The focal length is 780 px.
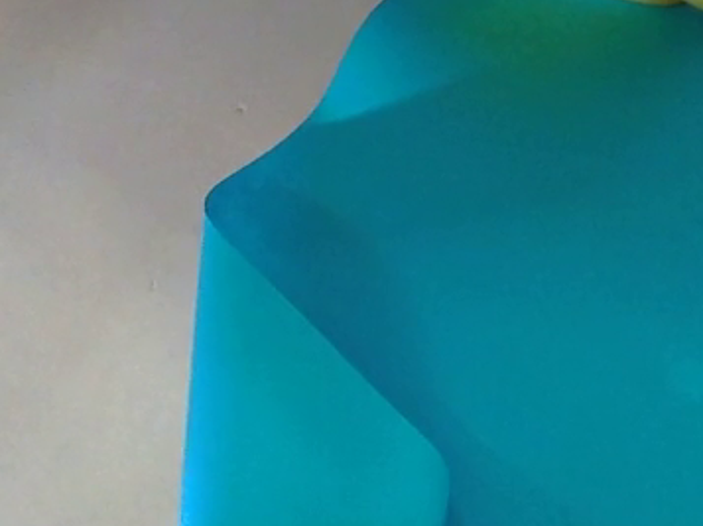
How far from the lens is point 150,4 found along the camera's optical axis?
0.569 feet

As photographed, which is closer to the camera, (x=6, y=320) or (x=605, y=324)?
(x=605, y=324)

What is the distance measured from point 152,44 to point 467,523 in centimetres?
11.9

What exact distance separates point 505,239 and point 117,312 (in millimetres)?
76

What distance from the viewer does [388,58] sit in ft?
0.443

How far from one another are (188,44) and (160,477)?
86mm

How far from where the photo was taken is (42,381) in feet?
0.500

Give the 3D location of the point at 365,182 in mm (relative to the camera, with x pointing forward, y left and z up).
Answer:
(129, -3, 13)

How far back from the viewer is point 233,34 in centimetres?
15.8

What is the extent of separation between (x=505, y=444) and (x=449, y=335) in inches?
0.71

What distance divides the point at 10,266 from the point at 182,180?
4.5cm

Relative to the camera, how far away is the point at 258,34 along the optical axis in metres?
0.154

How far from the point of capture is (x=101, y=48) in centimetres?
17.7

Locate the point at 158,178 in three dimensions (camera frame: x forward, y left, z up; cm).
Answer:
(15.5, 3.7, 1.6)

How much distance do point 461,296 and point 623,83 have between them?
1.52 inches

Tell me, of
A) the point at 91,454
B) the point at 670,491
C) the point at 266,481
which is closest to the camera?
the point at 670,491

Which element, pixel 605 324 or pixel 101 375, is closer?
pixel 605 324

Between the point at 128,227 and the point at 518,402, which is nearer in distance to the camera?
the point at 518,402

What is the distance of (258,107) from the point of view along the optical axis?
14.8 cm

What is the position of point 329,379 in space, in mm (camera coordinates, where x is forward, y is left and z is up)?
(119, 3, -18)

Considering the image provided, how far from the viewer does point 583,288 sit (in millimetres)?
104

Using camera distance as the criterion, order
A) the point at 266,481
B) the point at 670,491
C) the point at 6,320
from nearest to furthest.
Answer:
the point at 670,491, the point at 266,481, the point at 6,320

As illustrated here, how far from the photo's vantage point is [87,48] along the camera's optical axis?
0.179m
